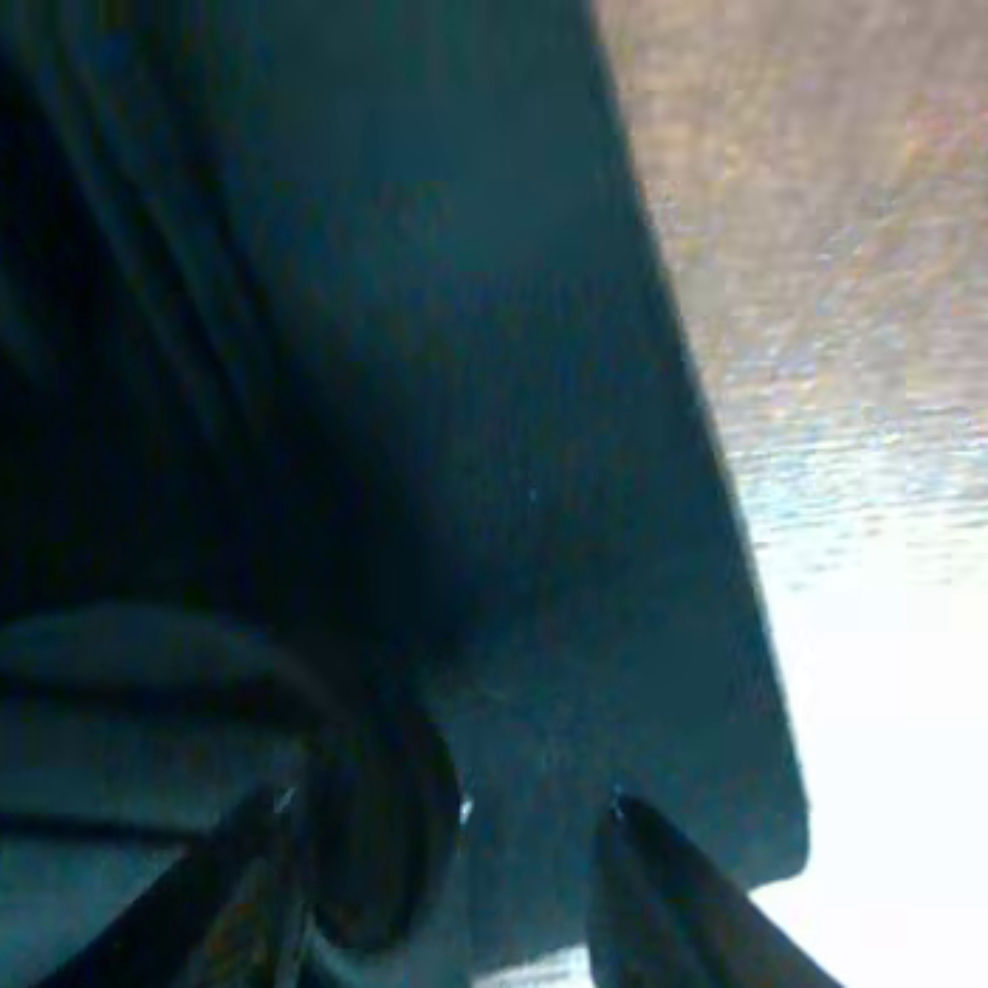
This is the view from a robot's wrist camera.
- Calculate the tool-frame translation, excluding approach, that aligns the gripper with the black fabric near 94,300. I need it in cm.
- The gripper should go 5.0 centimetres left and 4.4 centimetres up.
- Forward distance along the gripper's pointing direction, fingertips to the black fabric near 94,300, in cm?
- The black fabric near 94,300: 5.7 centimetres.
